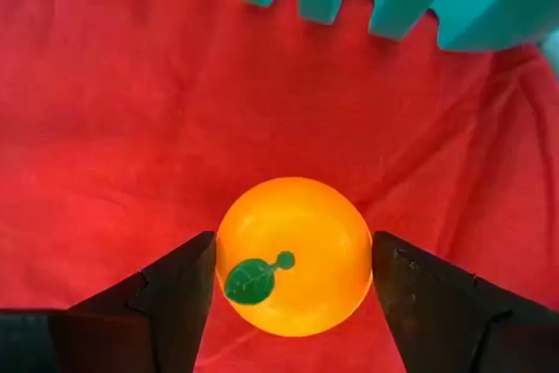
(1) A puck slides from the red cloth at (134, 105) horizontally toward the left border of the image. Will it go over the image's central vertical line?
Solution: no
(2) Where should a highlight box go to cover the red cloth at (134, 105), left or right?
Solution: left
